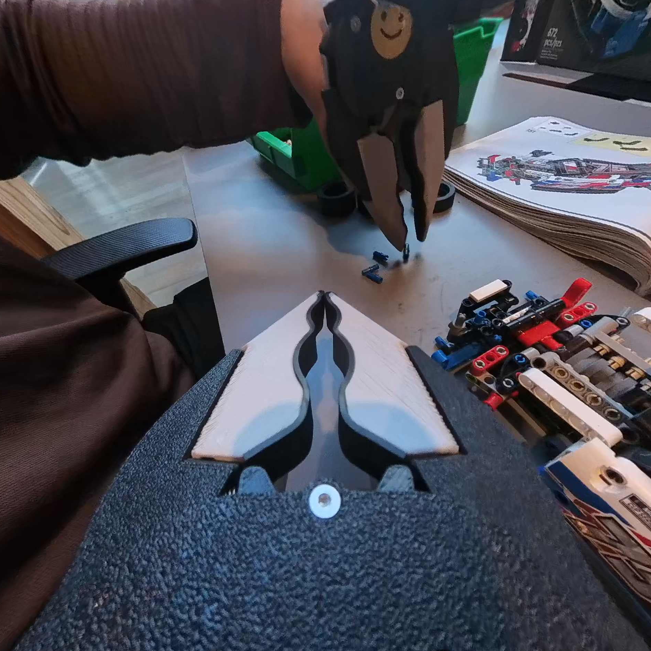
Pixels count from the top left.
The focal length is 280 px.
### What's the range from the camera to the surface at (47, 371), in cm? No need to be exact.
It's roughly 18 cm from the lens.

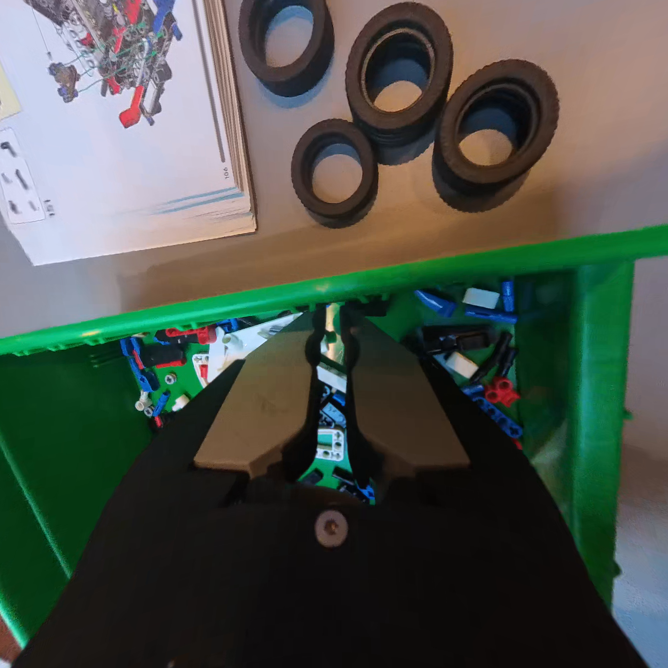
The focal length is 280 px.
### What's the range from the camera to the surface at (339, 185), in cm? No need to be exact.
It's roughly 15 cm from the lens.

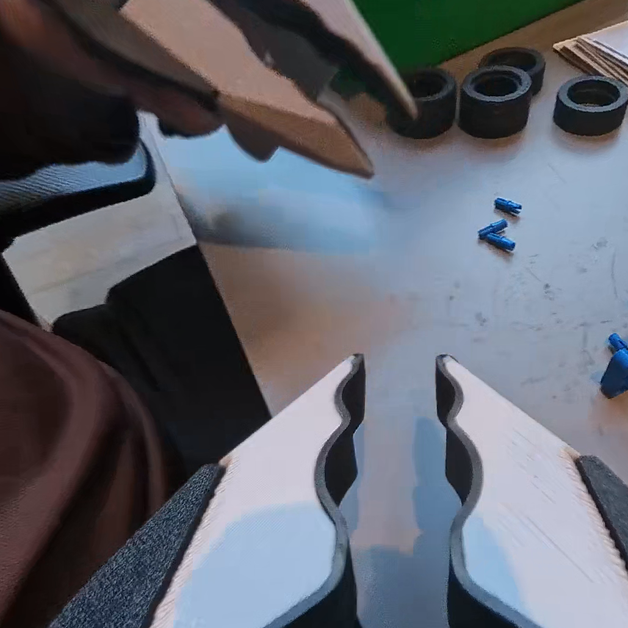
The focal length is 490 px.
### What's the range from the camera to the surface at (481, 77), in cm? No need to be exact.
It's roughly 33 cm from the lens.

